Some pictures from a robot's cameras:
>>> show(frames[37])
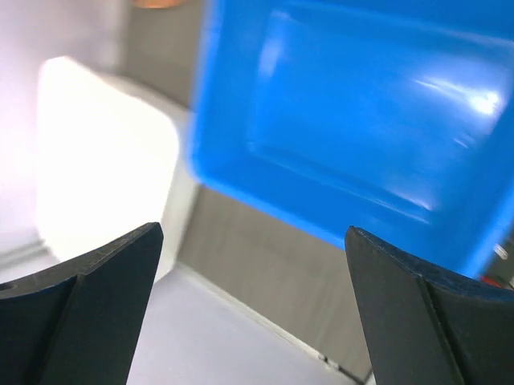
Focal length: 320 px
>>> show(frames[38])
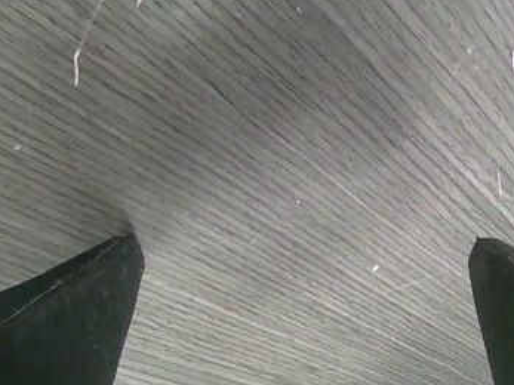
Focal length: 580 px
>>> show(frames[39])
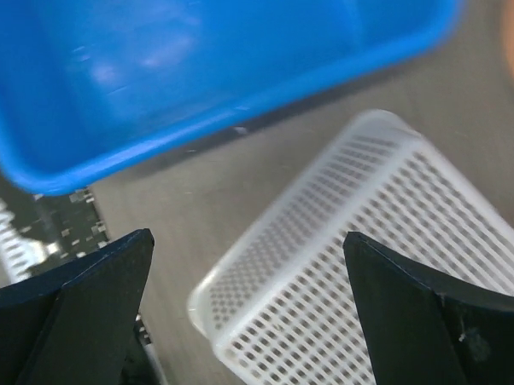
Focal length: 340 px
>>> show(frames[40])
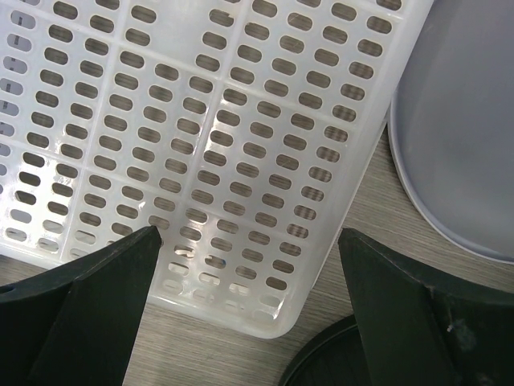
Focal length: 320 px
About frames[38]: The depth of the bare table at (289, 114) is 15 cm.
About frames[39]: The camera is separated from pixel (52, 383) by 8 cm.
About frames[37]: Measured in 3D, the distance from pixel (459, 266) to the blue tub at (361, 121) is 23 cm.
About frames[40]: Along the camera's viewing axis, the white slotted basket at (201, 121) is 14 cm out.
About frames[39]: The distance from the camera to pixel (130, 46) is 38 cm.
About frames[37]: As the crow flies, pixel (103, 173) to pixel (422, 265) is 57 cm.
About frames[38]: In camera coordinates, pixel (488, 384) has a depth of 28 cm.
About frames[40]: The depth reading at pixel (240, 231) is 15 cm.
